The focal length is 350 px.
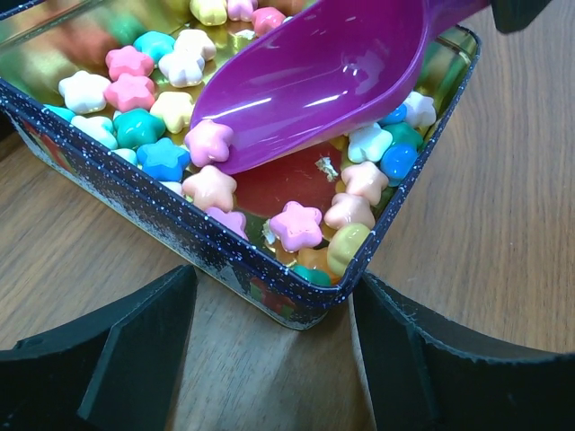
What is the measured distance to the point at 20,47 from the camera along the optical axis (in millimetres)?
149

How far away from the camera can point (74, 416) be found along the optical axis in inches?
2.59

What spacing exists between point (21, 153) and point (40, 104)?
0.07 m

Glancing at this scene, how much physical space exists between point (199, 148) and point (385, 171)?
0.09 m

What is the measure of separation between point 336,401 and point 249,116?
13.3 cm

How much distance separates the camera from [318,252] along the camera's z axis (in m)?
0.15

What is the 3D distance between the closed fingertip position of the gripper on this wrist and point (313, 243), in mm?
22

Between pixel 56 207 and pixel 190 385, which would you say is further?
pixel 56 207

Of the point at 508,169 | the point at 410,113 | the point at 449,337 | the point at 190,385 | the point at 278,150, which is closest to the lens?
the point at 449,337

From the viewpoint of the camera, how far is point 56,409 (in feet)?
0.20

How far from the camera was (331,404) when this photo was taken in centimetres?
13.7

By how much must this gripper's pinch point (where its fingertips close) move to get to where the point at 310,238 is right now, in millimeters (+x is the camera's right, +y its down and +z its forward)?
(15, -16, 2)

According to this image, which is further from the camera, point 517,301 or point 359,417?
point 517,301

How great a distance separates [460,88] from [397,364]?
13.2cm

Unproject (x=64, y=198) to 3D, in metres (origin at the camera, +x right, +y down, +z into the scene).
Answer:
(-0.107, -0.009, 0.162)

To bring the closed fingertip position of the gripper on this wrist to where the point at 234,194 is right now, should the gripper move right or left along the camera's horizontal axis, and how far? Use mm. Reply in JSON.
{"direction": "left", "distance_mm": 20}

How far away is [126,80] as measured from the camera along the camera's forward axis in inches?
6.89

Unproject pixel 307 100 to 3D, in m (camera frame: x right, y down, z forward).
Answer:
(0.007, -0.058, 0.170)

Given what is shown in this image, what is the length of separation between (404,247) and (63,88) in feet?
0.61

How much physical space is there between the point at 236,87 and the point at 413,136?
0.10 m

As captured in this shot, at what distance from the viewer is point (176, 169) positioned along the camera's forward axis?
15.9cm

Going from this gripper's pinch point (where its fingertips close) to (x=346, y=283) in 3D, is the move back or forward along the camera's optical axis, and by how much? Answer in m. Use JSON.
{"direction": "back", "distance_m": 0.040}

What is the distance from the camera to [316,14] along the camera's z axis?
156mm

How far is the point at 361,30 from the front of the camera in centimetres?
15.6

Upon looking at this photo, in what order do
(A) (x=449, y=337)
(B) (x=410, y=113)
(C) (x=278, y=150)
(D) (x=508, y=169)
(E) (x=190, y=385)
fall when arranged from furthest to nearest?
(D) (x=508, y=169) > (B) (x=410, y=113) > (C) (x=278, y=150) > (E) (x=190, y=385) > (A) (x=449, y=337)

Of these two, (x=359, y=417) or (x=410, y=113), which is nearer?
(x=359, y=417)

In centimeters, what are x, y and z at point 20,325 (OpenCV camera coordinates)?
(-10.6, 4.1, 13.4)
